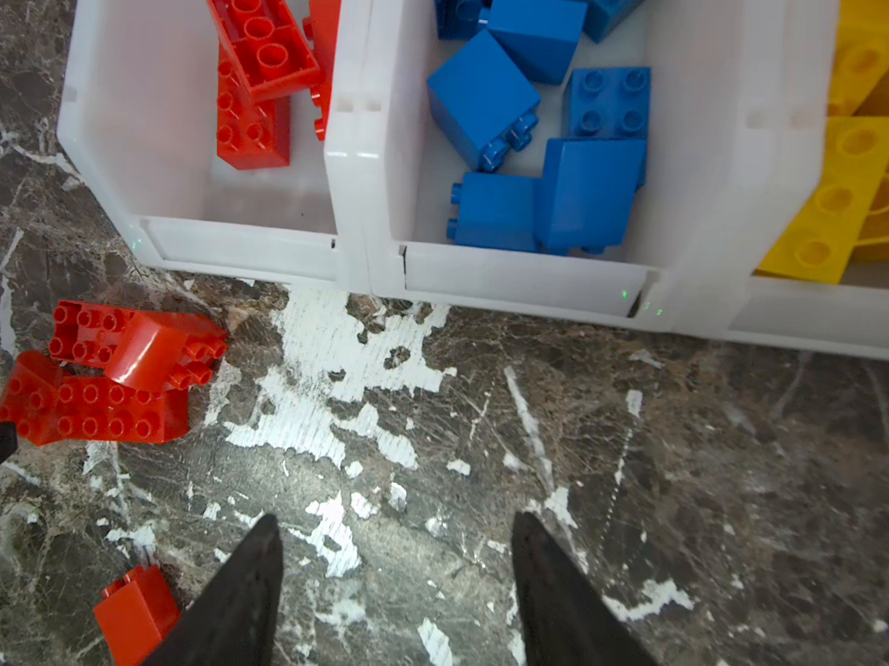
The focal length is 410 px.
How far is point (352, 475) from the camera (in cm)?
21.0
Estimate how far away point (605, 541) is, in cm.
18.7
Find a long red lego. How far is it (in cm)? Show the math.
Location: (259, 31)
Endpoints: (224, 50), (293, 17)
Apparent size = √((293 − 224)² + (50 − 17)²) = 76 px
Actual size ≈ 3.4 cm
Distance = focal length × actual size / apparent size = 410 × 3.4 / 76 = 18.3 cm
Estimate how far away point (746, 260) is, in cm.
12.8
